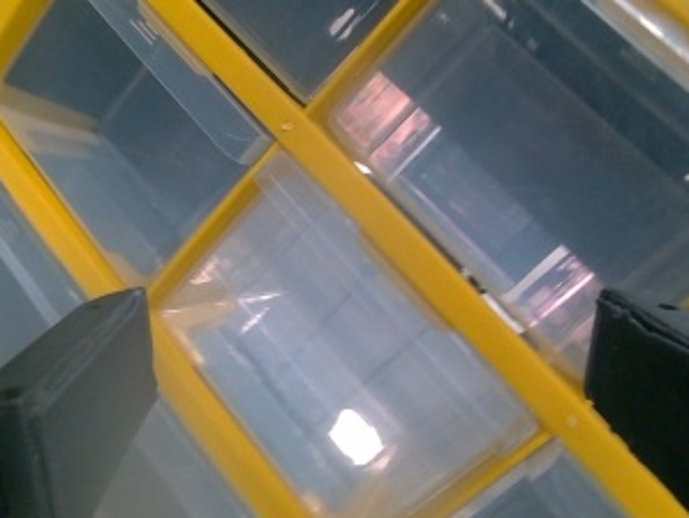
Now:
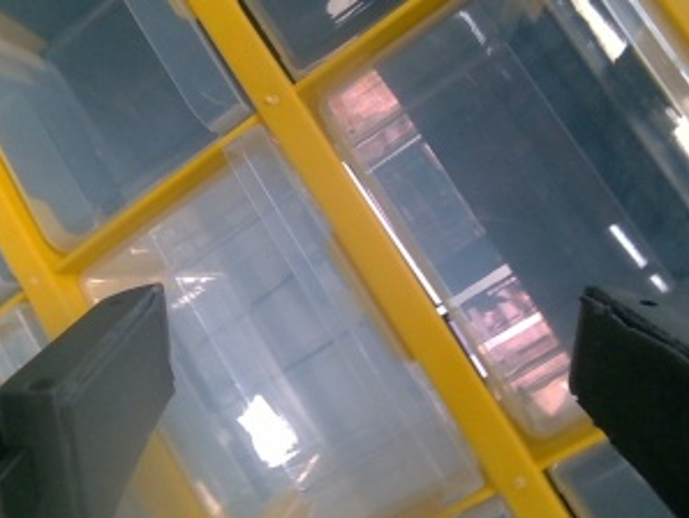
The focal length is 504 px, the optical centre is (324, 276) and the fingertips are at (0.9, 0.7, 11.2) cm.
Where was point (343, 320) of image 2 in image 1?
[404, 326]
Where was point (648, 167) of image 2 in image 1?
[637, 112]
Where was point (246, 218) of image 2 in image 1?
[289, 235]
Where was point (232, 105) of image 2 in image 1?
[254, 138]
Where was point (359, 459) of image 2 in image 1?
[432, 437]
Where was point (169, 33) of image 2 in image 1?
[192, 90]
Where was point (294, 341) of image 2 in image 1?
[367, 351]
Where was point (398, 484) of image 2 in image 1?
[467, 448]
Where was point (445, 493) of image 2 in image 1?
[504, 444]
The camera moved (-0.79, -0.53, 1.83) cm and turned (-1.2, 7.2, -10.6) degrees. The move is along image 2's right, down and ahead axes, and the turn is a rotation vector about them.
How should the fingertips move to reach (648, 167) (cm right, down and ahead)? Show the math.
Match in image 1: (637, 112)
Lens distortion: small
Corrected for the turn = (637, 112) rotated by (1.2, -7.2, 10.6) degrees = (580, 163)
Shift in x = 580 - 648 = -68 px
Pixels from centre = 580 - 324 = 256 px
Depth = (focal length * move right - pixels from centre * move ahead) / shift = (504 * (-0.79) - 256 * 1.83) / (-68) = (-398.16 - 468.48) / (-68) = -866.64 / (-68) = 12.7 cm
Right of the camera = (x - centre x) * depth / focal length = (648 - 324) * 12.7 / 504 = 8.2 cm
Down from the camera = (y - centre y) * depth / focal length = (167 - 276) * 12.7 / 504 = -2.7 cm
Offset = (right, down, depth) - fingertips = (8.2, -2.7, 12.7) - (0.9, 0.7, 11.2) = (7.3, -3.4, 1.5) cm
Between the fingers? no
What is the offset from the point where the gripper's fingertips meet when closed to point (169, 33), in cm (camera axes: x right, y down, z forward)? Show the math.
Match in image 1: (192, 90)
Lens distortion: small
Corrected for the turn = (192, 90) rotated by (1.2, -7.2, 10.6) degrees = (161, 42)
Shift in y = 42 - 33 = 9 px, too small to triangulate
Depth by eye ~ 14.0 cm
Right of the camera = (x - centre x) * depth / focal length = (169 - 324) * 14.0 / 504 = -4.3 cm
Down from the camera = (y - centre y) * depth / focal length = (33 - 276) * 14.0 / 504 = -6.8 cm
Offset = (right, down, depth) - fingertips = (-4.3, -6.8, 14.0) - (0.9, 0.7, 11.2) = (-5.2, -7.5, 2.8) cm
Between the fingers? no
